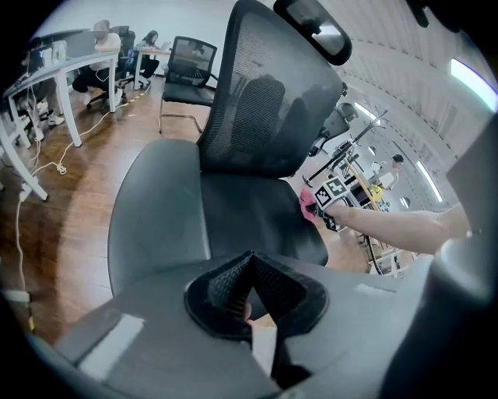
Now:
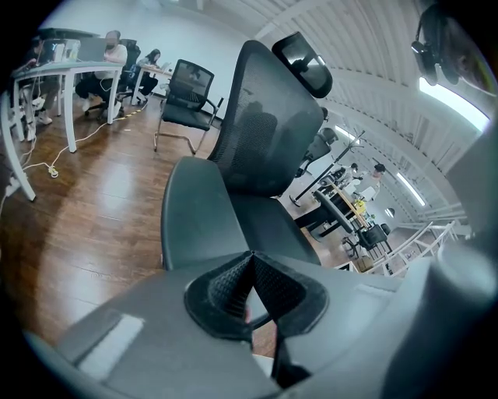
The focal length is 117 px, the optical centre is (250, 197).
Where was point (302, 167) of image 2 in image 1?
[317, 145]
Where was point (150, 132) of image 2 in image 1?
[155, 115]
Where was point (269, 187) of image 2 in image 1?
[278, 167]
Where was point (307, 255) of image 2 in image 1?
[314, 245]
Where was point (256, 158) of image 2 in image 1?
[260, 134]
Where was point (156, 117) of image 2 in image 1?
[159, 98]
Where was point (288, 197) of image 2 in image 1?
[301, 177]
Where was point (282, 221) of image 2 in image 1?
[290, 207]
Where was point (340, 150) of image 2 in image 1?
[359, 129]
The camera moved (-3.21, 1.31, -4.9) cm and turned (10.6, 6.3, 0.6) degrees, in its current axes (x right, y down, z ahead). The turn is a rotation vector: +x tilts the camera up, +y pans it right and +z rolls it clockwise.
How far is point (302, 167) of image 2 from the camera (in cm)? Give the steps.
Same point in image 1: (317, 145)
Lens distortion: too large to triangulate
Depth by eye: about 157.9 cm
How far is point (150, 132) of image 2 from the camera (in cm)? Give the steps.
Same point in image 1: (155, 115)
Lens distortion: too large to triangulate
Depth by eye: about 112.2 cm
